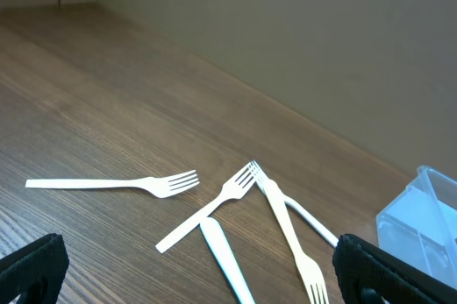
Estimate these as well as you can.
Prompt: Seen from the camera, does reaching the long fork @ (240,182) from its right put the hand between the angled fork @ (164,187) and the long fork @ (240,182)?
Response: No.

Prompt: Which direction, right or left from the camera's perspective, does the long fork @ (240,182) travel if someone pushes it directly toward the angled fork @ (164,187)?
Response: Left.

